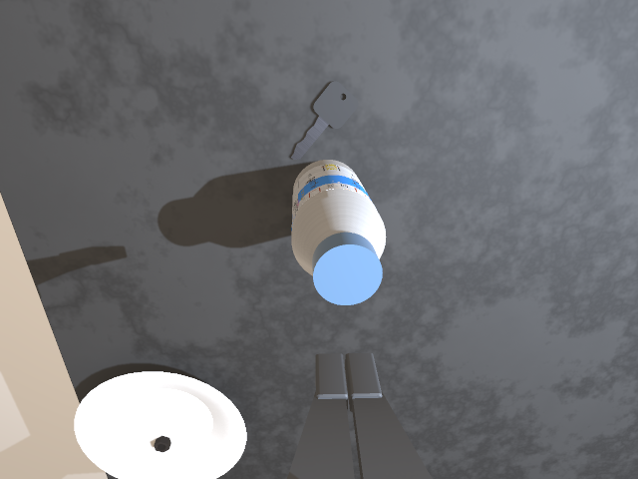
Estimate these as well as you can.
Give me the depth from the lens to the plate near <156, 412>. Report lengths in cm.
34.2 centimeters from the camera.
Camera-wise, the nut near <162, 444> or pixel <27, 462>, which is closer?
I'd say the nut near <162, 444>.
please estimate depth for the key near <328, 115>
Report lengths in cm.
It's roughly 24.6 centimeters from the lens.
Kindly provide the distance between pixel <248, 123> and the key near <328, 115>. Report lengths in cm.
The distance is about 5.3 centimeters.
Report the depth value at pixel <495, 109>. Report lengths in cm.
I'd say 25.3 centimeters.
